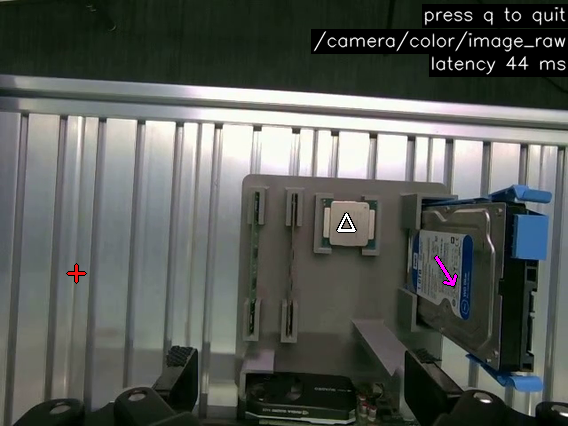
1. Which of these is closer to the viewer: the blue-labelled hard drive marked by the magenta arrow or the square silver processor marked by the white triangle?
blue-labelled hard drive
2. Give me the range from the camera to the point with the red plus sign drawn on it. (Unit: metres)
0.355
